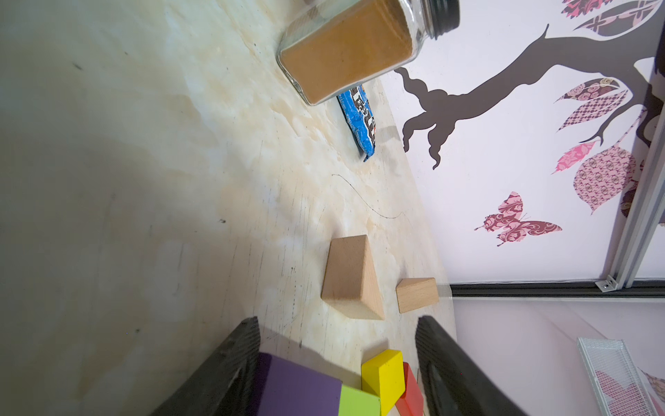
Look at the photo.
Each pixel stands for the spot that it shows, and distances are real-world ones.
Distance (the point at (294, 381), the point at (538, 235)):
0.748 m.
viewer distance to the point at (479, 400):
0.057 m.
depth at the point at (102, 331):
0.063 m.
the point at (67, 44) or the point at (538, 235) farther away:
The point at (538, 235).
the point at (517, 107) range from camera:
0.430 m.
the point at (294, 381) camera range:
0.100 m.
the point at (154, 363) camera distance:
0.072 m.
